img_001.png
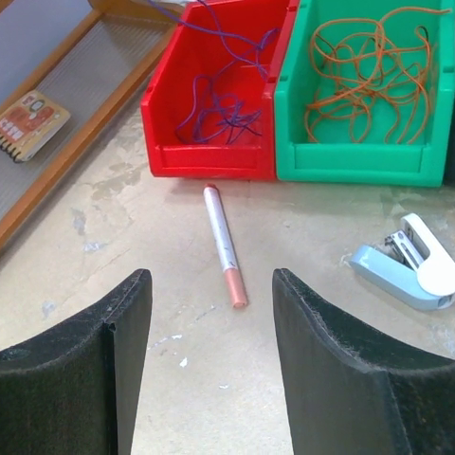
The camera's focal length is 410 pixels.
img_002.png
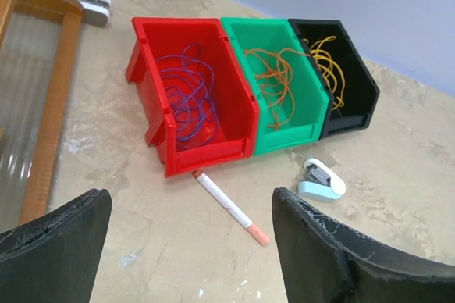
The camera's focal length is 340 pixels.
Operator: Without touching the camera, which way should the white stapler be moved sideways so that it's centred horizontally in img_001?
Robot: left
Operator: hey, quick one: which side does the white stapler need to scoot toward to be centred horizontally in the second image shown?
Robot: left
